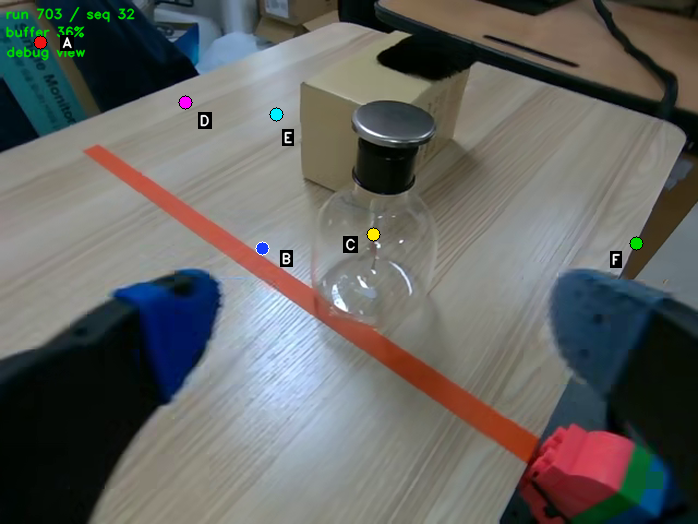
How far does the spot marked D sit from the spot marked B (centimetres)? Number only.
28.7
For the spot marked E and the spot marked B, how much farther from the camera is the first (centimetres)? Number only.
15.3
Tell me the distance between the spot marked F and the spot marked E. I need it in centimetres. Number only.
42.6
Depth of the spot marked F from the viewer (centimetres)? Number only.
41.5
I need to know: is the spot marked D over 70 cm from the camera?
No
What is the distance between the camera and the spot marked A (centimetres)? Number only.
50.7
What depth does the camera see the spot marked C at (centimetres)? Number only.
28.4
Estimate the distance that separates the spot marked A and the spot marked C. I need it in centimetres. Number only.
51.1
